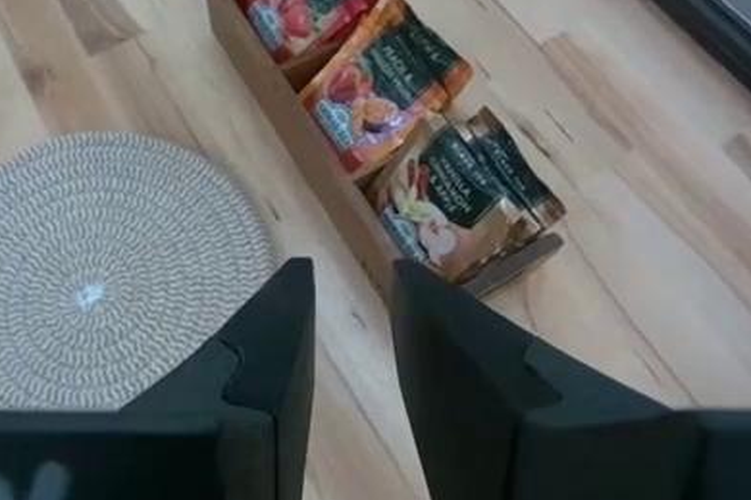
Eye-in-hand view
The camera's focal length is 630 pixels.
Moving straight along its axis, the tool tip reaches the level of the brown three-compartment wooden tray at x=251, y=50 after 26.5 cm.
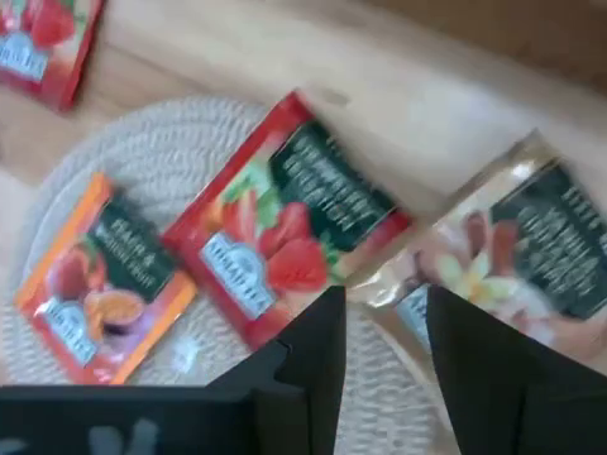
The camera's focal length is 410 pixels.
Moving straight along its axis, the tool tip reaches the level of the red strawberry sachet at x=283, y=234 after 3.3 cm.
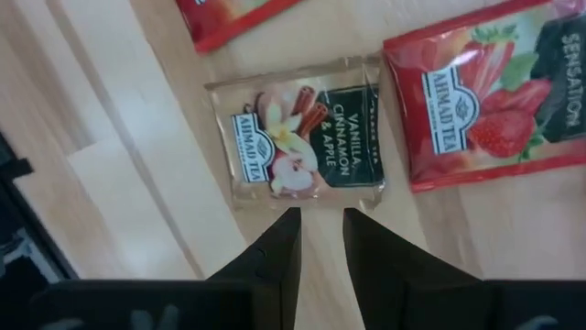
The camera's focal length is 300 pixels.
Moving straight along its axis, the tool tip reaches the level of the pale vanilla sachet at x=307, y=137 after 3.1 cm.
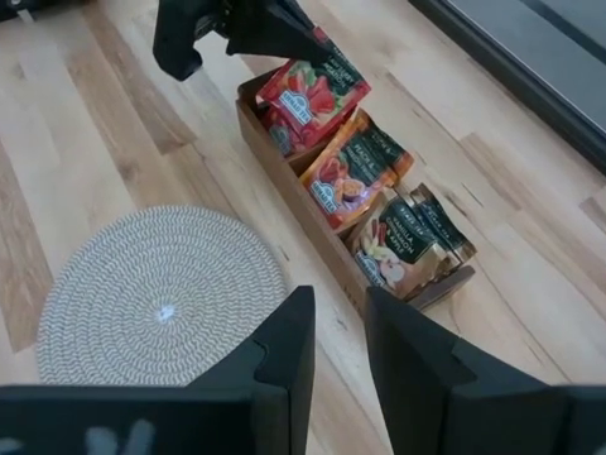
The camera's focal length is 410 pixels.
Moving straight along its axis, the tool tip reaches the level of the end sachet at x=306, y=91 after 27.2 cm.
